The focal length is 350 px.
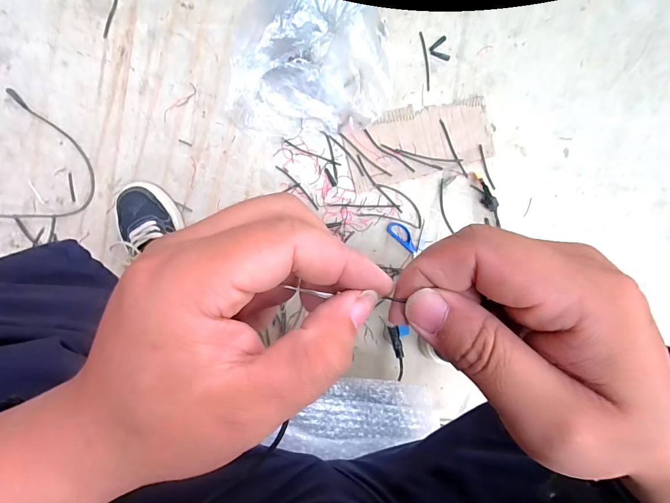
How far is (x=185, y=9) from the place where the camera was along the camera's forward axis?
0.64 metres

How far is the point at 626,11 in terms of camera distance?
29.47 inches

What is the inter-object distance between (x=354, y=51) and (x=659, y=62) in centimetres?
70.0

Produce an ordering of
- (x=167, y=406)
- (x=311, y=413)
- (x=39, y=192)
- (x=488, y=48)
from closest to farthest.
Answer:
(x=167, y=406)
(x=311, y=413)
(x=39, y=192)
(x=488, y=48)

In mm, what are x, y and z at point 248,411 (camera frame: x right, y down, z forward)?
(-27, 49, 107)

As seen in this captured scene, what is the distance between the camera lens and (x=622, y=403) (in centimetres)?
10.4

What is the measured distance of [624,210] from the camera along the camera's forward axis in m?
0.77

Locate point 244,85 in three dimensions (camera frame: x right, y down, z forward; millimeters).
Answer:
(-148, -270, 573)

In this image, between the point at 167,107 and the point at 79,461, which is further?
the point at 167,107

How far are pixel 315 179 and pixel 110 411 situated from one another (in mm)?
609

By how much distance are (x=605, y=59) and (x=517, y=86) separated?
0.684 feet

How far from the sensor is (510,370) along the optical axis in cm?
11.3

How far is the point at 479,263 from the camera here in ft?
0.39

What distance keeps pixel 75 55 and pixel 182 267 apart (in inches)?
29.83

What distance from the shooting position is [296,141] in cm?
67.4

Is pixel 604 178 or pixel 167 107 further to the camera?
pixel 604 178

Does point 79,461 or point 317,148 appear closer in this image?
point 79,461

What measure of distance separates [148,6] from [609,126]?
3.106ft

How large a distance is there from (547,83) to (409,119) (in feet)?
1.01

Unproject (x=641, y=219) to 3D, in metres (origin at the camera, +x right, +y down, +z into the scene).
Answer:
(0.676, -0.069, 0.774)

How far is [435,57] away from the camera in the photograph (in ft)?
2.27

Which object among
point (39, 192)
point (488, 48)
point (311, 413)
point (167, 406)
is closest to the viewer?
point (167, 406)

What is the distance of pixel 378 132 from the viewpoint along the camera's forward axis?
2.254 ft
